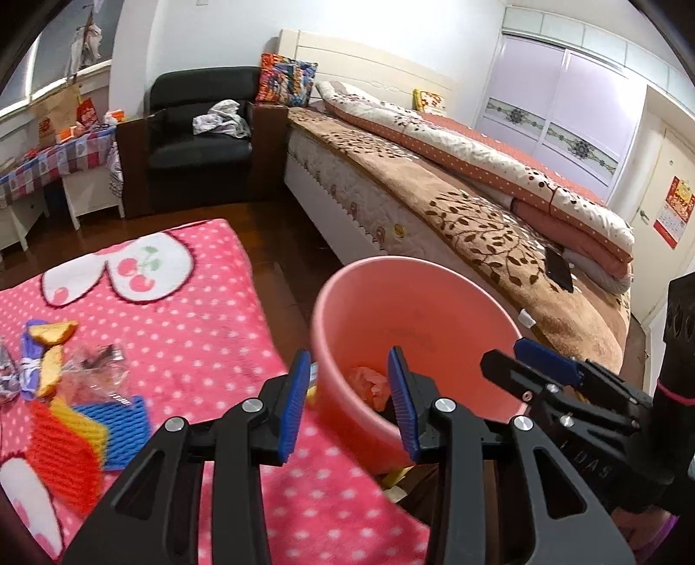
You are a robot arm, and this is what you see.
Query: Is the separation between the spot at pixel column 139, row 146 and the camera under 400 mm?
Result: No.
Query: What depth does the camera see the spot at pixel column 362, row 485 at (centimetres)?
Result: 14.5
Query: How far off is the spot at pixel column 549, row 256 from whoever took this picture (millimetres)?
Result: 466
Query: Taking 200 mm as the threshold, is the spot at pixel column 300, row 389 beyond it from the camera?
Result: No.
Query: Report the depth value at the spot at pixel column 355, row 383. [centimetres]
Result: 39.6
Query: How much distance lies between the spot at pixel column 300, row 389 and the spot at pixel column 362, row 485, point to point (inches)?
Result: 4.3
